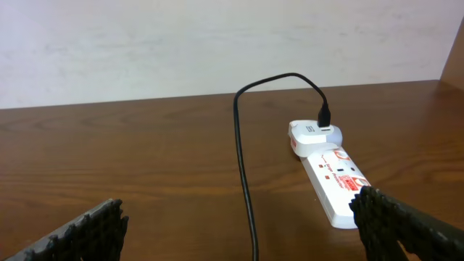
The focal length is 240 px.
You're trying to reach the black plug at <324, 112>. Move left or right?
That's right.
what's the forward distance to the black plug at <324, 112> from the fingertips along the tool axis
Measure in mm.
About 246 mm, forward only.
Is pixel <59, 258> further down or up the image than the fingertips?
Pixel <59, 258> is further down in the image.
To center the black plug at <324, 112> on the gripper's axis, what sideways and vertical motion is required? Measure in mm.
Shift 134 mm right and 47 mm down.
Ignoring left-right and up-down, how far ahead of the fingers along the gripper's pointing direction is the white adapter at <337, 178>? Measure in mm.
177 mm more.
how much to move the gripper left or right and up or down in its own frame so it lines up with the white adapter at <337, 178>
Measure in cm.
It's 13.7 cm right and 11.1 cm down.
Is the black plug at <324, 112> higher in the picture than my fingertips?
Yes.
